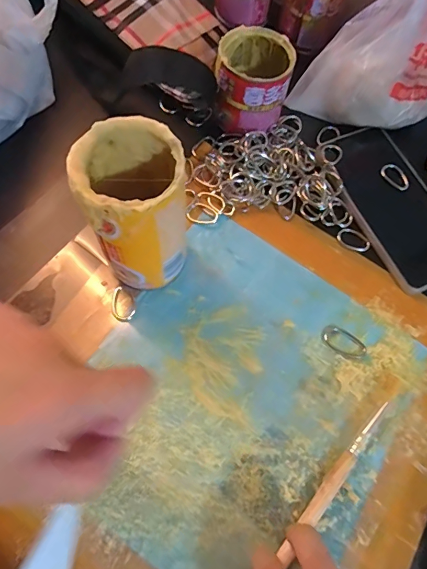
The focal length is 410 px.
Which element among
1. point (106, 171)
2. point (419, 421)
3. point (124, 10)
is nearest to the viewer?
point (106, 171)

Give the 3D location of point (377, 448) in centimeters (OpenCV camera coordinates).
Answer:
(12.0, 12.0, 30.2)

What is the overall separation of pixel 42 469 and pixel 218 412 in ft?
0.525

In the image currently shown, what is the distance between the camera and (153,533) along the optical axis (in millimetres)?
271

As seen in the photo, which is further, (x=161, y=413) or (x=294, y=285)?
(x=294, y=285)

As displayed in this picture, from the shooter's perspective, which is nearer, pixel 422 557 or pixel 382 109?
pixel 422 557

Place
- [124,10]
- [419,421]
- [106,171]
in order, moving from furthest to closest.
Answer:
[124,10], [419,421], [106,171]

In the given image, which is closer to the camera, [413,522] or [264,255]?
[413,522]

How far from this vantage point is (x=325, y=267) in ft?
1.175

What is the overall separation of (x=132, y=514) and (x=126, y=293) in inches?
6.24

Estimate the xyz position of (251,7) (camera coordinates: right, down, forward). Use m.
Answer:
(0.041, -0.298, 0.444)

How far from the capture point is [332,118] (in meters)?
0.412

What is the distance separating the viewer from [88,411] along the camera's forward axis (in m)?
0.170

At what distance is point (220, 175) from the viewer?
0.378 m

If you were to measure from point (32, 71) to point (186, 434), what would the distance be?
36.4 centimetres

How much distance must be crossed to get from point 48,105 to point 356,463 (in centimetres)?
41.3

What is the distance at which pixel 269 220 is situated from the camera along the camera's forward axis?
1.222 feet

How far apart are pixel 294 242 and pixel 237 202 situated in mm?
62

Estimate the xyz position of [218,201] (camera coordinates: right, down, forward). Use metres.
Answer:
(0.004, -0.075, 0.369)

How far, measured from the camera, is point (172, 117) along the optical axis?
16.59 inches

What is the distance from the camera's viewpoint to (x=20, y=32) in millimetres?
367

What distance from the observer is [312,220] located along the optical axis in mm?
369

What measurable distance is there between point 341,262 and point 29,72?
34.2cm
